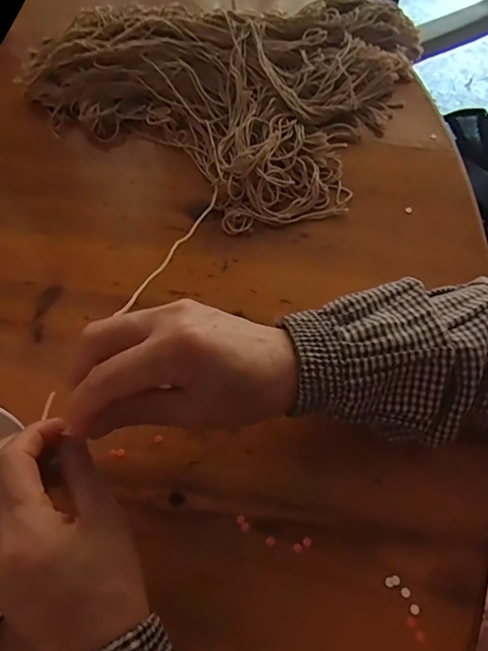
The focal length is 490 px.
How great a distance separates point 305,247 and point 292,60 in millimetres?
195

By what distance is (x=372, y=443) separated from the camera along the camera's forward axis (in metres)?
0.31

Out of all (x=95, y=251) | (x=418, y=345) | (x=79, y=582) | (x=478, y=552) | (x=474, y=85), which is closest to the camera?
(x=79, y=582)

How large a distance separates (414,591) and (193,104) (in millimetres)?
417

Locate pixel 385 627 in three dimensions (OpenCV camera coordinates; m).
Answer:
(0.080, 0.171, 0.274)

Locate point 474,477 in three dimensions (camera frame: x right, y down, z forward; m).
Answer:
(0.143, 0.094, 0.299)

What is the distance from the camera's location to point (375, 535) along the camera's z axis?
0.30 m

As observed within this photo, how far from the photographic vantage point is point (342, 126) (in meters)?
0.43

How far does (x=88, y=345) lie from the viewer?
0.24m

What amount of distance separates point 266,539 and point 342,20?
0.46 meters

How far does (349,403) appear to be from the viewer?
263 millimetres

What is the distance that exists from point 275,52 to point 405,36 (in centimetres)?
13.7

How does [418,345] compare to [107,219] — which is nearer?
[418,345]

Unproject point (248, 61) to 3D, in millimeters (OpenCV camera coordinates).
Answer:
(5, -241, 442)

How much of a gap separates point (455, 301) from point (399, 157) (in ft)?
0.59

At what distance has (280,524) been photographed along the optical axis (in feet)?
0.99

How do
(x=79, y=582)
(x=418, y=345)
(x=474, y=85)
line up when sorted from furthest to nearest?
(x=474, y=85)
(x=418, y=345)
(x=79, y=582)

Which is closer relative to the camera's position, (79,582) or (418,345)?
(79,582)

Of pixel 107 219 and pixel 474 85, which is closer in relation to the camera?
pixel 107 219

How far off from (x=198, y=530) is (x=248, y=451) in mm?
57

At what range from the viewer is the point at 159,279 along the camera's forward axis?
38.3 cm

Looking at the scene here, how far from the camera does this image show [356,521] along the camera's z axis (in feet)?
0.98

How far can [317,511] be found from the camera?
304 mm
